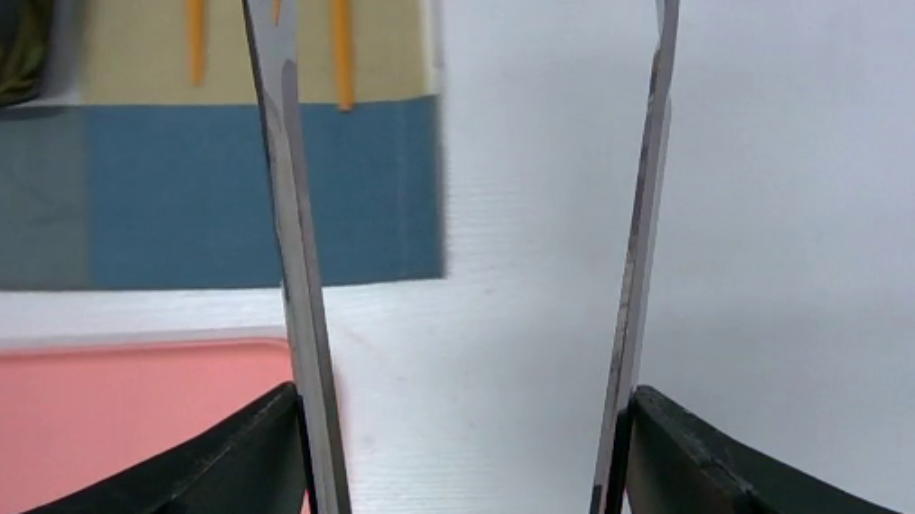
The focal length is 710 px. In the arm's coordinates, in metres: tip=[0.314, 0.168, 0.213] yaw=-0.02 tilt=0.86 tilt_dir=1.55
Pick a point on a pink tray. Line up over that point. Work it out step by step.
Pink tray: at (101, 406)
Where the gripper would land: (472, 341)
Offset right in the image ≈ -0.189 m
Offset up in the image ≈ -0.031 m
Image right, in the arm's axes = (cos(yaw), sin(yaw)) = (cos(-0.02), sin(-0.02)) = (1.000, -0.020)
Image up, in the arm's axes = (-sin(yaw), cos(yaw)) = (0.020, 1.000)
Move = offset right × image right + offset up × image up = -0.189 × (1.000, -0.020) + (-0.031) × (0.020, 1.000) = (-0.190, -0.027) m
Target = tip + move = (0.314, 0.168) + (-0.190, -0.027) = (0.124, 0.141) m
Length of the move = √((-0.190)² + (-0.027)²) = 0.192 m
Already lined up (within 0.02 m)? 0.192 ≥ 0.02, so no
